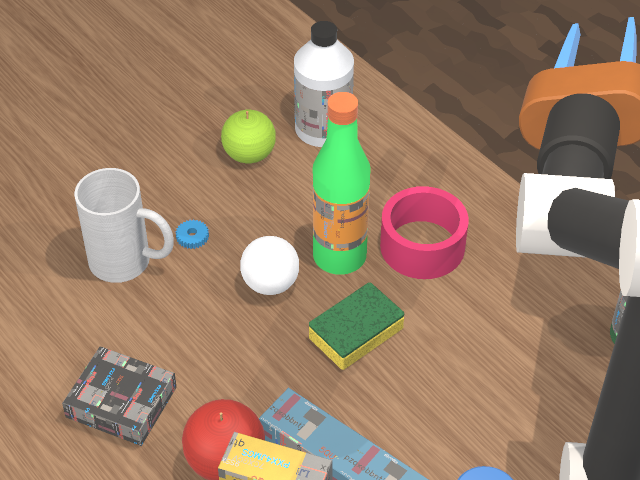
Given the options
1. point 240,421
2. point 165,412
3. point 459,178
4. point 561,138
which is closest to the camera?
point 561,138

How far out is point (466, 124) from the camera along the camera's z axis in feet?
9.088

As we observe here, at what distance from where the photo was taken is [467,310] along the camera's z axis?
143.1cm

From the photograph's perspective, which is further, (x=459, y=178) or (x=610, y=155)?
(x=459, y=178)

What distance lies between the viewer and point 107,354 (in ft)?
4.457

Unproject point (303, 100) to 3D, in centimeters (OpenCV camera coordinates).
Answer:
(-1.9, -16.3, 154.8)

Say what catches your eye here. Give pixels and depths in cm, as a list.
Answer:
- mug (117, 231): 139.4 cm
- gear (192, 239): 148.5 cm

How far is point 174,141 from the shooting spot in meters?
1.599

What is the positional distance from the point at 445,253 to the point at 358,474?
29.1 cm

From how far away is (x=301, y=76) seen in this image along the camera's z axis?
1.523 meters

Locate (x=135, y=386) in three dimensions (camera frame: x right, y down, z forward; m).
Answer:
(-0.185, 0.147, 1.333)

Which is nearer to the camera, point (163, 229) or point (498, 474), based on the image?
point (498, 474)

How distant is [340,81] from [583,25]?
1.594 metres

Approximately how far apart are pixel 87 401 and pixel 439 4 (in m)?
1.911

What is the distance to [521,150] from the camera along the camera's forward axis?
2720mm

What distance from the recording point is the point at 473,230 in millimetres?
1506

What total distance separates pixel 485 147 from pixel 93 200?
1.422m

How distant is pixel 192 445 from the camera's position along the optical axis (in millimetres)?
1250
